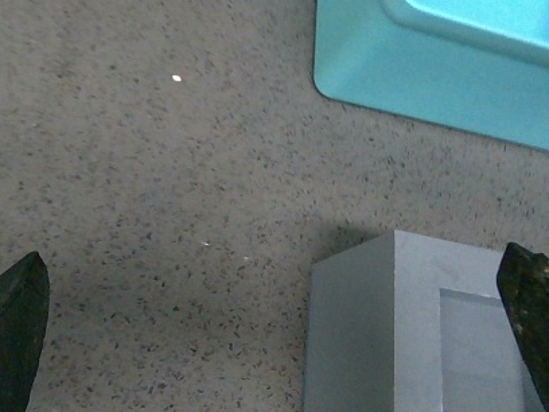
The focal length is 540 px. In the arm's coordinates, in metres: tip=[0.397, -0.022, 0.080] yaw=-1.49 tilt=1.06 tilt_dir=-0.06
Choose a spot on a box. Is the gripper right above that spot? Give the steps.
Box: at (420, 396)
Spot straight below the gripper: (142, 386)
Gap right in the image ~ 0.088 m
Gap up in the image ~ -0.010 m
Image right, in the arm's axes = (cos(yaw), sin(yaw)) = (cos(-1.49), sin(-1.49)) = (0.081, -0.997)
Image up, in the arm's axes = (-sin(yaw), cos(yaw)) = (0.997, 0.081)
Move = gap right * image right + gap up * image up = 0.088 * (0.081, -0.997) + (-0.010) * (0.997, 0.081) = (-0.003, -0.089) m
New position = tip + move = (0.397, -0.022) + (-0.003, -0.089) = (0.394, -0.111) m
Distance to move = sqrt((-0.003)**2 + (-0.089)**2) = 0.089 m
Lined up (within 0.02 m)? 0.089 >= 0.02, so no
